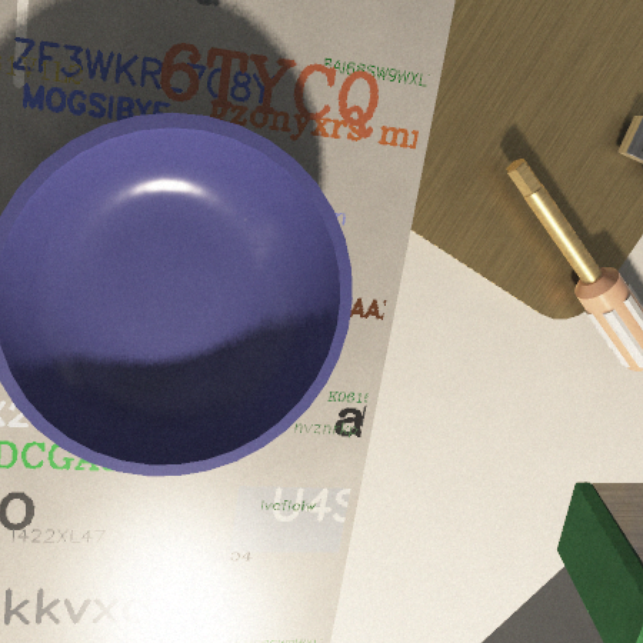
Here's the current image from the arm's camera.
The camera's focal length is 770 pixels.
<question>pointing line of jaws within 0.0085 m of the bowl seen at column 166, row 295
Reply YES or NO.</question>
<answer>NO</answer>
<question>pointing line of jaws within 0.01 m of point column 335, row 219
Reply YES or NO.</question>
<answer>NO</answer>
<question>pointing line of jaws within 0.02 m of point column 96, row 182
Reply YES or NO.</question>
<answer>NO</answer>
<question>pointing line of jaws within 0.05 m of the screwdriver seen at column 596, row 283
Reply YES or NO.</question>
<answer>NO</answer>
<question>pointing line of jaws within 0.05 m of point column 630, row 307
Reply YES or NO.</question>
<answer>NO</answer>
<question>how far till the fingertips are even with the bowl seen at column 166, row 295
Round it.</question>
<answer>9 cm</answer>
